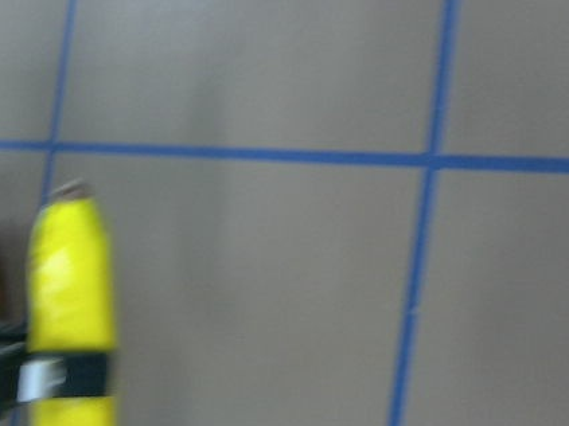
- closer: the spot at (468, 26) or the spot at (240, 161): the spot at (468, 26)
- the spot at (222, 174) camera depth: 20.6 inches
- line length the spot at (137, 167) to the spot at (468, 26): 12.3 inches
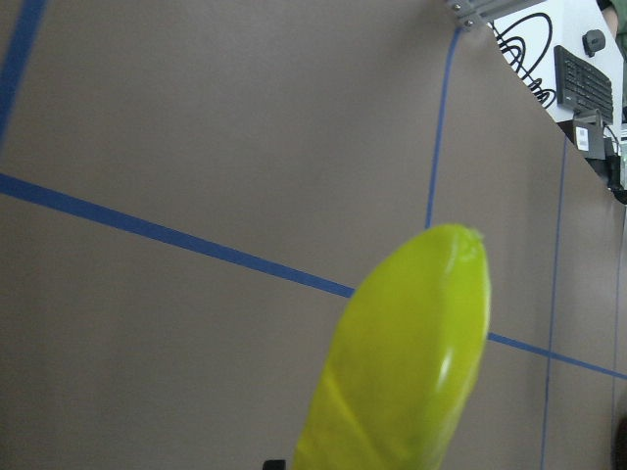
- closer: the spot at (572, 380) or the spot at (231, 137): the spot at (231, 137)
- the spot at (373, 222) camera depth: 17.6 inches
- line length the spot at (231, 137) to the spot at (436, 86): 11.7 inches
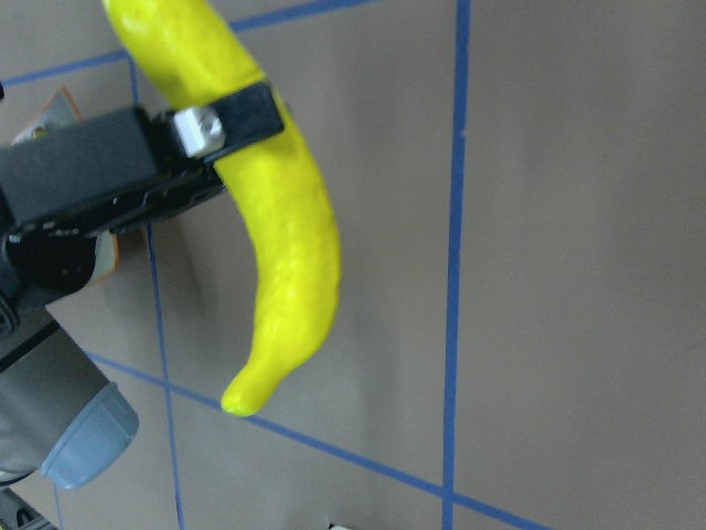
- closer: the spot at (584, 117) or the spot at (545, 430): the spot at (584, 117)
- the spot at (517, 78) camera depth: 13.1 inches
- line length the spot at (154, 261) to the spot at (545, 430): 18.5 inches
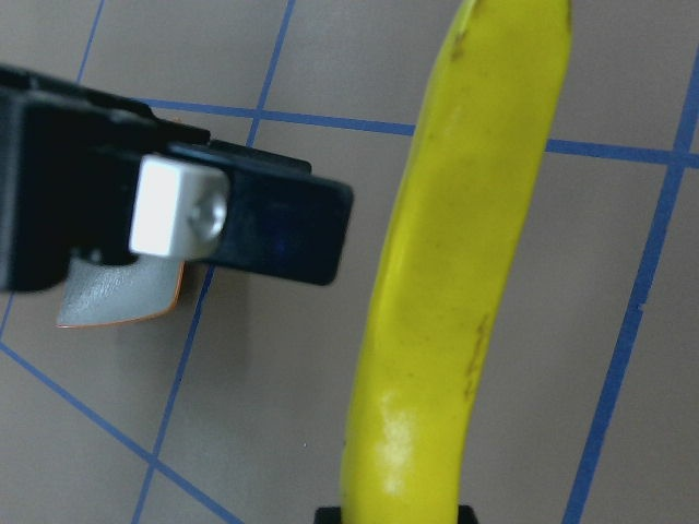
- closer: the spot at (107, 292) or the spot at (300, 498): the spot at (300, 498)
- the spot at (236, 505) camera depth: 19.1 inches
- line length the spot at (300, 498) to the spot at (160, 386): 8.6 inches
